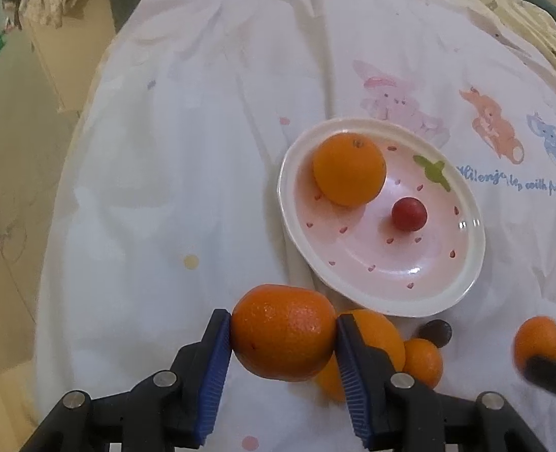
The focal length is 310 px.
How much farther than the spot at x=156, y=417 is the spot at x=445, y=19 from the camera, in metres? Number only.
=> 0.476
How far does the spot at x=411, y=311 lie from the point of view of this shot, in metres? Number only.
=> 0.208
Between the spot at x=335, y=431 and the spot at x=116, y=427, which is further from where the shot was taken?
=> spot at x=335, y=431
